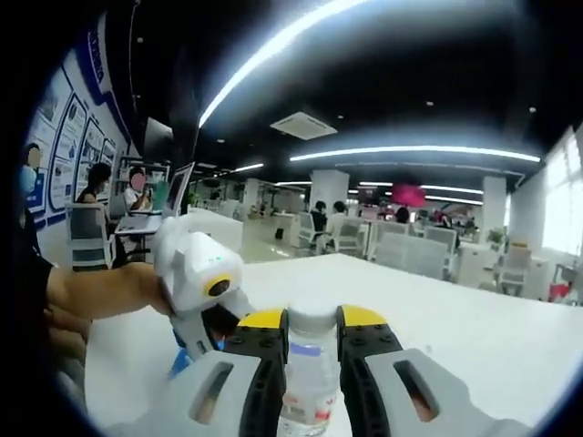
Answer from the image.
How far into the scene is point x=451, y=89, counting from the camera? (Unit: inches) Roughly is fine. Estimated at 59 in.
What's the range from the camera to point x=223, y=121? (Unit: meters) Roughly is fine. 3.39 m or so.
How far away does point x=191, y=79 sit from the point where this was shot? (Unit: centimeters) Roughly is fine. 42 cm.
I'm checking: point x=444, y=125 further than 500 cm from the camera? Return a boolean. false
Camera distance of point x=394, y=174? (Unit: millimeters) I'd say 4716 mm.
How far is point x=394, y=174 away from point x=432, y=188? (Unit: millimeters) Close to 1147 mm.
